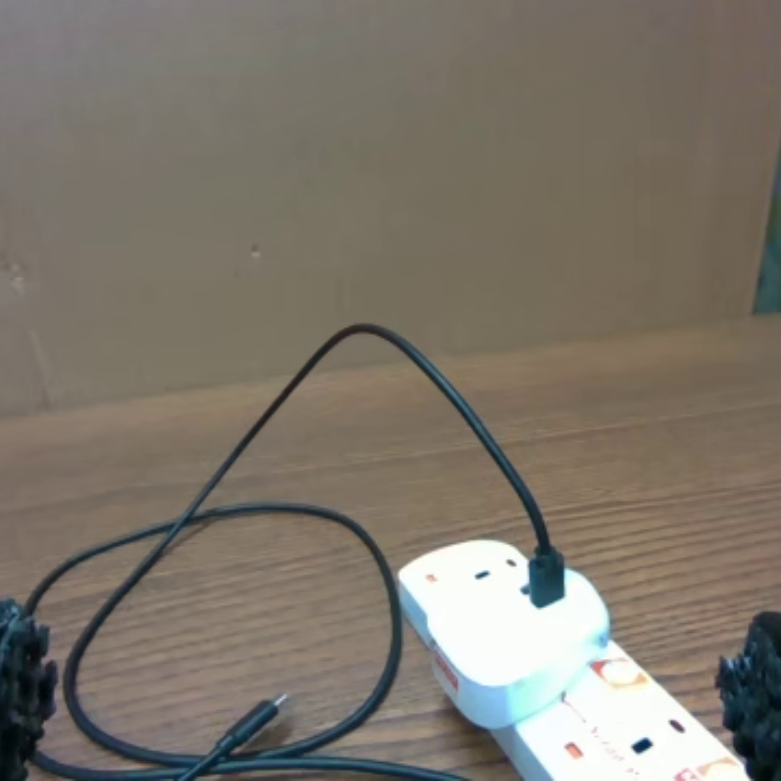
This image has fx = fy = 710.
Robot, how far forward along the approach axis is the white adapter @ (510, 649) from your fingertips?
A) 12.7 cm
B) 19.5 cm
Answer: A
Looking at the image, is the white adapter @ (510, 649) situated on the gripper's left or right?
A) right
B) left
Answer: A
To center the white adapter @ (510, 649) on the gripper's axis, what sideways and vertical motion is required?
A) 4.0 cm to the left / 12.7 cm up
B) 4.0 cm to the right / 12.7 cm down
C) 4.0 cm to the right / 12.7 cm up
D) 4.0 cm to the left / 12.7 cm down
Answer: B
